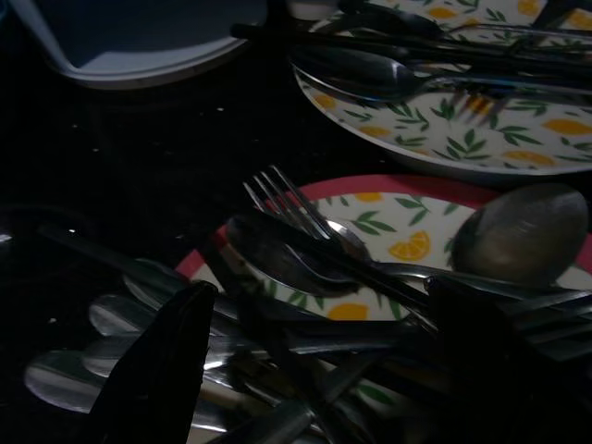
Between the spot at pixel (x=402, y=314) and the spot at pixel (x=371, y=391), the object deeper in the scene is the spot at pixel (x=402, y=314).
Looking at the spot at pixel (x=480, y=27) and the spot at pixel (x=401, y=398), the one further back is the spot at pixel (x=480, y=27).
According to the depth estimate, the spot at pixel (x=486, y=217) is 167 mm from the camera.
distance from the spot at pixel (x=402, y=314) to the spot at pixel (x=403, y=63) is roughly 143 mm
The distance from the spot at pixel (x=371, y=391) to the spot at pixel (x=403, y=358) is 16 mm.
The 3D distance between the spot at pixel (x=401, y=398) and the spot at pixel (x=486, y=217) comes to 89 mm.
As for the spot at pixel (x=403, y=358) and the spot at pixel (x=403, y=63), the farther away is the spot at pixel (x=403, y=63).
